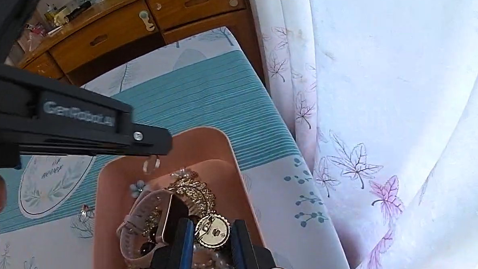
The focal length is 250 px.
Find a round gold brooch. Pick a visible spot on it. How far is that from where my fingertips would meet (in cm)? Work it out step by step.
Where the fingertips would meet: pixel (212, 236), depth ≈ 12.9 cm
Round gold brooch: pixel (214, 231), depth ≈ 12.2 cm
Forward = object depth − fingertip depth = 12.2 − 12.9 = -0.7 cm
Right of the fingertips ≈ 0.1 cm
Down from the fingertips ≈ -0.4 cm
Total distance = √(forward² + right² + down²) = √((-0.7)² + 0.1² + (-0.4)²) = 0.8 cm
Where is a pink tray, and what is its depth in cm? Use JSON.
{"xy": [220, 176], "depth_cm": 23.4}
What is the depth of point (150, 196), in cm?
21.0
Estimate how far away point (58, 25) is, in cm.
102.3
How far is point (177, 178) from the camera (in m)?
0.248
